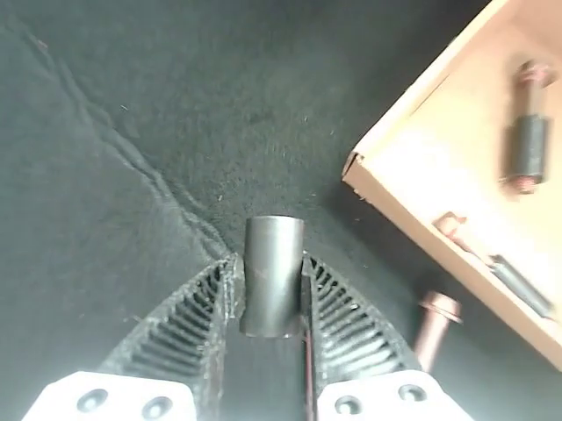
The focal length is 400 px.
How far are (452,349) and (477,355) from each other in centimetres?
1.4

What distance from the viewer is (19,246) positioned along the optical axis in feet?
0.756

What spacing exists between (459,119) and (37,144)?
25.4 cm

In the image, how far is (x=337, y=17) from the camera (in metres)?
0.258

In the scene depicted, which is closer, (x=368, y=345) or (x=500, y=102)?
(x=368, y=345)

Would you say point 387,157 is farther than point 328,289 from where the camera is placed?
Yes

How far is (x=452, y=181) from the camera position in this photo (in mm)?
231

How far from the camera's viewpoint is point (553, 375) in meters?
0.217

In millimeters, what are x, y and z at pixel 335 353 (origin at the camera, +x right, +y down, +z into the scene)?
(13, 34, 90)

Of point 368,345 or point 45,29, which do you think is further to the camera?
point 45,29

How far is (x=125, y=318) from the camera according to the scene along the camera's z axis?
224mm

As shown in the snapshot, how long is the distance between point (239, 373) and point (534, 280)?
170mm

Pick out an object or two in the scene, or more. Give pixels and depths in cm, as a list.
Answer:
- dark grey metal sleeve (273, 281): 12.5 cm
- loose copper-coloured bolt (435, 330): 21.1 cm

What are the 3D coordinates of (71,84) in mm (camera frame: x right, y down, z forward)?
(-126, -74, 245)

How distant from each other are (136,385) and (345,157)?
189 millimetres

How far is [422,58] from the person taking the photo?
0.838 feet

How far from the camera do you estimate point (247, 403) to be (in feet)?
0.710

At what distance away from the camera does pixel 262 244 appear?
0.127 metres
